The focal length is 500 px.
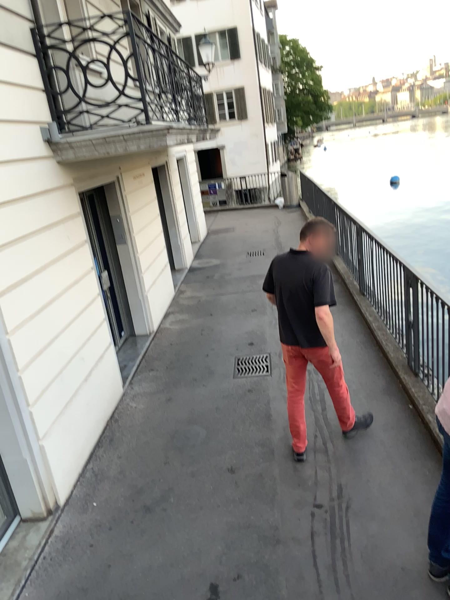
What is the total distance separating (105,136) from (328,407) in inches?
119

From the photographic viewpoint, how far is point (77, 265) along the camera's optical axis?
14.9 feet

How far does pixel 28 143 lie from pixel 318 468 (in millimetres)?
3321

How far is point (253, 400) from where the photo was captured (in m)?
4.84

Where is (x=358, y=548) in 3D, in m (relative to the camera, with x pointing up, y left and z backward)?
(-1.49, -0.79, -2.98)

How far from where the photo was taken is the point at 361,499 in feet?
11.0

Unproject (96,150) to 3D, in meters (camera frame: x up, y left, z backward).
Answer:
(1.31, 1.15, -4.40)

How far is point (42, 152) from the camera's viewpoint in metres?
4.12

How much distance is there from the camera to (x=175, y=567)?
3029 millimetres

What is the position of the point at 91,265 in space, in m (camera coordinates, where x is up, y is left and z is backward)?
(0.33, 1.33, -4.93)

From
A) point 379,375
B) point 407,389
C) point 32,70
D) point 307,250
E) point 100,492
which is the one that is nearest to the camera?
point 307,250

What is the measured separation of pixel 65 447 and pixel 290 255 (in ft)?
7.49

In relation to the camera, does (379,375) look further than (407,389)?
Yes

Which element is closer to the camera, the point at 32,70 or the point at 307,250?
the point at 307,250

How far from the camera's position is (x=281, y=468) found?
3.77 meters

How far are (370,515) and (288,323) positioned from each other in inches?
53.2

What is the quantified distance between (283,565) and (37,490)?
1.77 metres

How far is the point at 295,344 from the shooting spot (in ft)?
11.6

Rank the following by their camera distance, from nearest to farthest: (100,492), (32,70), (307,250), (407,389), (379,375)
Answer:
(307,250) < (100,492) < (32,70) < (407,389) < (379,375)

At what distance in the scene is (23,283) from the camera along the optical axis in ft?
11.5

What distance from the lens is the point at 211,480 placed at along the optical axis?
375cm

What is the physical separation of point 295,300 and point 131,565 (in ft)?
6.49

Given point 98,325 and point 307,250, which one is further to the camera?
point 98,325
